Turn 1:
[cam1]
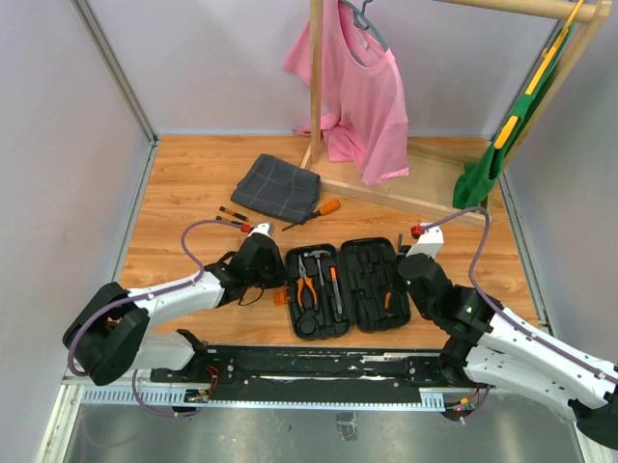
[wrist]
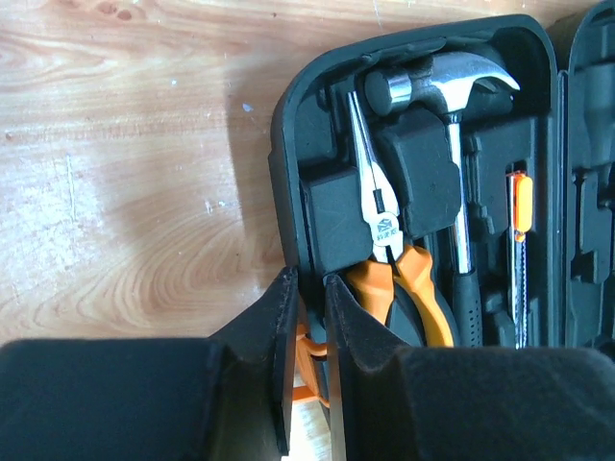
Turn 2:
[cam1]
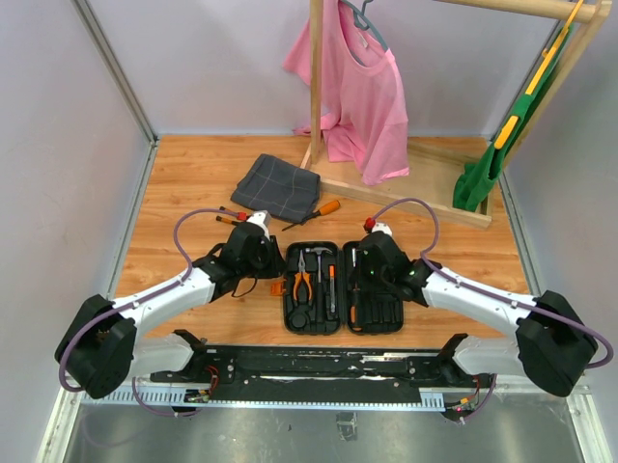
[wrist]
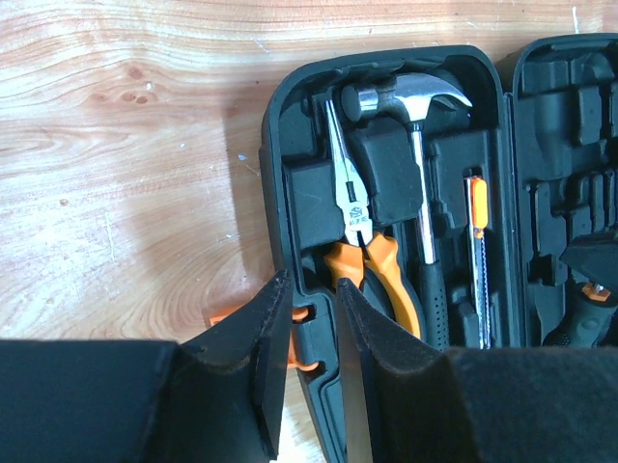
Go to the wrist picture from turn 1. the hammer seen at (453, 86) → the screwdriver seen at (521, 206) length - 72 millimeters
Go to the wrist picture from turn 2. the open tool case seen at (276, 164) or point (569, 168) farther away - Point (569, 168)
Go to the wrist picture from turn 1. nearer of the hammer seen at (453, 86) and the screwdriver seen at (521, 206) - The hammer
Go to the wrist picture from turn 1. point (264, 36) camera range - 148 millimeters
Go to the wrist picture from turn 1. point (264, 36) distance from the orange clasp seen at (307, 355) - 127 millimeters
